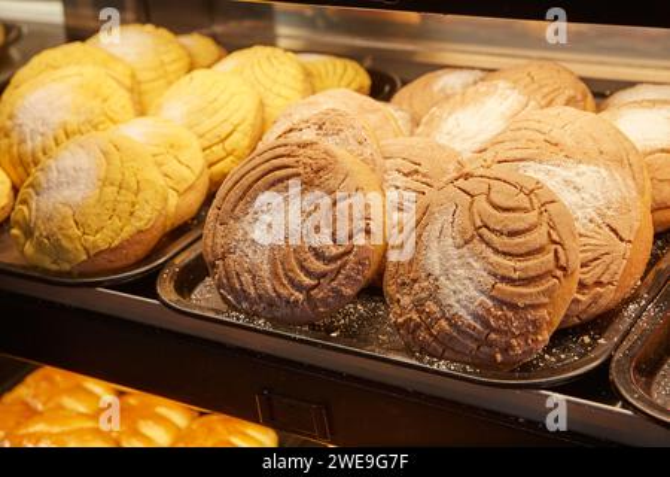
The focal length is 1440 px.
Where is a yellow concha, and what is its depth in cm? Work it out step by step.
Location: (91, 206)
Edges: (18, 248), (157, 169)
Size in the image = √((157 − 18)² + (248 − 169)²) = 160 px
Physical size ≈ 10.5 cm
Depth = focal length × physical size / size in the image = 1440 × 10.5 / 160 = 94.5 cm
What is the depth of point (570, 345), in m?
0.828
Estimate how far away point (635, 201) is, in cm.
83.9
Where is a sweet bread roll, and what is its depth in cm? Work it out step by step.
Location: (588, 197)
Edges: (550, 109), (629, 294)
Size in the image = √((629 − 550)² + (294 − 109)²) = 201 px
Physical size ≈ 11.7 cm
Depth = focal length × physical size / size in the image = 1440 × 11.7 / 201 = 83.8 cm
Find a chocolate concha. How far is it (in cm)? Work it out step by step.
Location: (486, 270)
Edges: (432, 355), (541, 184)
Size in the image = √((541 − 432)² + (355 − 184)²) = 203 px
Physical size ≈ 11.3 cm
Depth = focal length × physical size / size in the image = 1440 × 11.3 / 203 = 80.2 cm
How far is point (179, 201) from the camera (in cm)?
98.0
